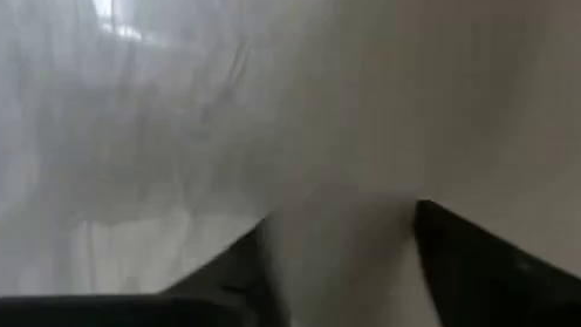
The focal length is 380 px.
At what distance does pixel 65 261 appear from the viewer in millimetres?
133

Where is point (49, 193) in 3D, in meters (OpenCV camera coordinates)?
(-0.075, 0.009, 0.125)

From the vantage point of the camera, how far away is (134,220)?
129mm

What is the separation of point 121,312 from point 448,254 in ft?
0.219

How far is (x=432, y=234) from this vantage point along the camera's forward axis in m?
0.089

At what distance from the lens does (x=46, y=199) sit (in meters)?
0.125

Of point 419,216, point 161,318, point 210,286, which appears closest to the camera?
point 161,318

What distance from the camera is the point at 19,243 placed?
0.129 m

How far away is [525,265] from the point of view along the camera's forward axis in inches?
2.51

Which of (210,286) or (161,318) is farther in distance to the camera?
(210,286)

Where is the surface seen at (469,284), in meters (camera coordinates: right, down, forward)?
(0.035, 0.024, 0.072)

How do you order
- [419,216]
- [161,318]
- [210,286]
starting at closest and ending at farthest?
[161,318]
[210,286]
[419,216]

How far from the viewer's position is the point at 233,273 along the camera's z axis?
66mm

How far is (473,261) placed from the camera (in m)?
0.070

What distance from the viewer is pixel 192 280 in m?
0.065

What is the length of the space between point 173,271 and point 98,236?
0.027 metres

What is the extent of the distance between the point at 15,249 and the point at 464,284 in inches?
5.29

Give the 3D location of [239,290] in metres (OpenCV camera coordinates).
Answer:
(-0.008, 0.020, 0.061)

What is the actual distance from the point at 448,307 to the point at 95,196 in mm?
109

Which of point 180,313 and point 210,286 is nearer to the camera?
point 180,313

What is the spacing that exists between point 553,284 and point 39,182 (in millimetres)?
137

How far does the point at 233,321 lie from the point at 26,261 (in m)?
0.111
